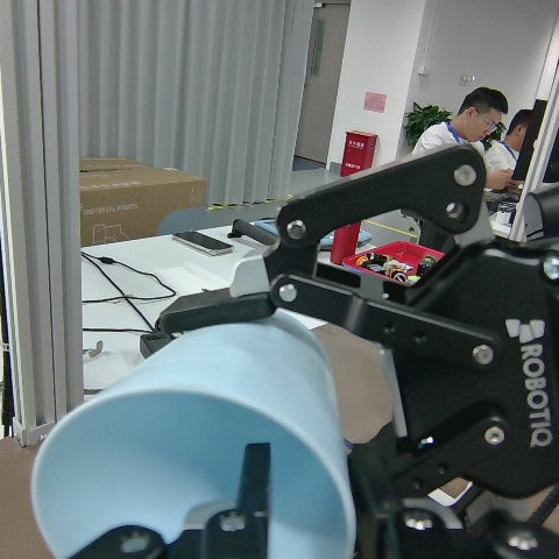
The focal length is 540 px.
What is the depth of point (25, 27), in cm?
40.3
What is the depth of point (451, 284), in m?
0.157
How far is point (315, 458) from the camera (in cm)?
15.6
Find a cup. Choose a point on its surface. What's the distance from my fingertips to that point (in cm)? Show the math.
Where the fingertips would meet: pixel (320, 475), depth ~ 16.0 cm
Cup: pixel (150, 451), depth ~ 17.0 cm
Ahead = object depth - fingertip depth = 17.0 - 16.0 = 1.0 cm
Right of the fingertips ~ -5.3 cm
Down from the fingertips ~ -0.4 cm
Distance = sqrt(ahead**2 + right**2 + down**2) = sqrt(1.0**2 + (-5.3)**2 + (-0.4)**2) = 5.4 cm
